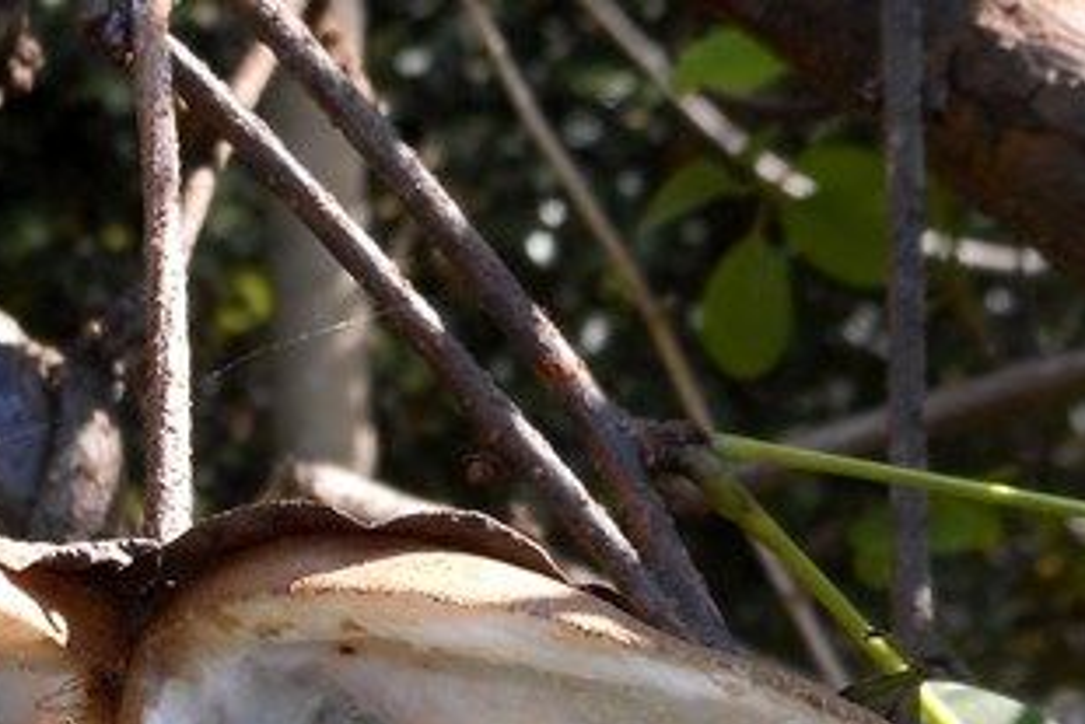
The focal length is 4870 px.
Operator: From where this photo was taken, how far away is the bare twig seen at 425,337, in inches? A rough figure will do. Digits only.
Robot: 21
